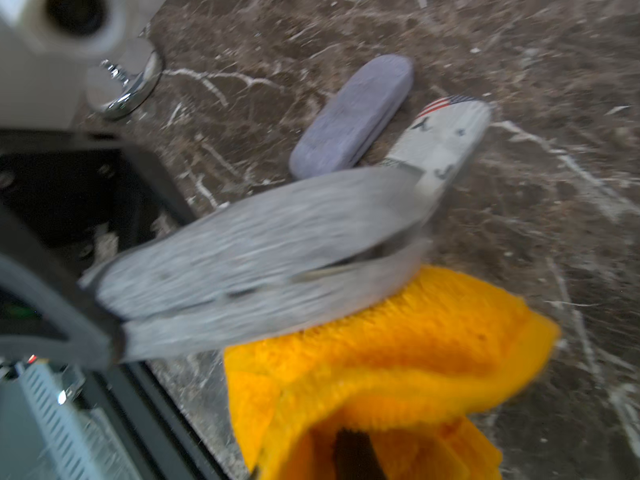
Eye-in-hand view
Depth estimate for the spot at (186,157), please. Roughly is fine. approx. 15 inches
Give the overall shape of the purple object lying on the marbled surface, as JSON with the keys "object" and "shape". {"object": "purple object", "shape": "elongated with rounded ends"}
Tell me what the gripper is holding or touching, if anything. It appears to touch the orange-yellow cloth.
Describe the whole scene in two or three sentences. A brown marbled surface with white veins holds a purple rounded object, a whitish object with a small flag-like pattern, and a bright orange-yellow cloth. Blurry grey gripper fingers reach in from the left over the surface. Dark frame parts and a shiny round metal piece are visible along the left side.
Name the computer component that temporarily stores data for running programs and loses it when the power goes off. RAM
